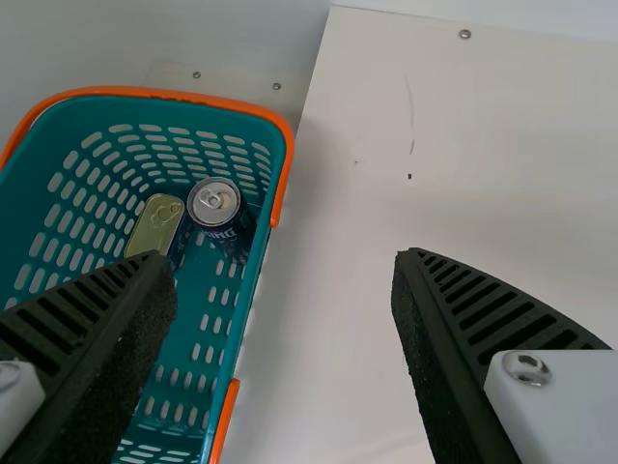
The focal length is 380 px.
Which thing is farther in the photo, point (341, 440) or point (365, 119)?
point (365, 119)

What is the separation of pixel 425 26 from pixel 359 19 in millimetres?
81

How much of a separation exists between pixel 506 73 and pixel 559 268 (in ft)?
0.754

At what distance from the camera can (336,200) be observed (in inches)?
15.35

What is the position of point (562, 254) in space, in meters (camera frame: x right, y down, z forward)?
(0.246, 0.028, 0.362)

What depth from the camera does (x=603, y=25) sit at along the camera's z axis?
1.402 feet

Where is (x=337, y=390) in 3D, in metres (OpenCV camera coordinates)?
(0.025, 0.144, 0.331)

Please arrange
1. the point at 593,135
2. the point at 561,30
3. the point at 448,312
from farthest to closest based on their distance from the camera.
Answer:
the point at 561,30 > the point at 593,135 > the point at 448,312

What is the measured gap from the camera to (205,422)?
449mm

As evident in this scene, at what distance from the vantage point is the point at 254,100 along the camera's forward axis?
616 mm

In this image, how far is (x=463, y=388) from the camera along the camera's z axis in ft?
0.233

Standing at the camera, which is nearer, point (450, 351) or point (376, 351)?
point (450, 351)

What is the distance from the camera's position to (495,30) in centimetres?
45.4

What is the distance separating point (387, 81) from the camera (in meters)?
0.436

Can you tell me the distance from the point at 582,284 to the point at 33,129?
1.792ft

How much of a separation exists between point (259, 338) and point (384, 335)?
11.5 cm

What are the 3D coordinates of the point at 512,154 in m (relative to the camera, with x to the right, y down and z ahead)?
(0.217, -0.077, 0.400)

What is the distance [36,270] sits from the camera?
38.5 cm

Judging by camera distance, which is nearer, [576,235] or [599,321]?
[599,321]

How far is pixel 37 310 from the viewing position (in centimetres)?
8.3

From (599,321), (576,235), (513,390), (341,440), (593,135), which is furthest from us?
(593,135)

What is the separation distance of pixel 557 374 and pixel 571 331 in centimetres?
1.8
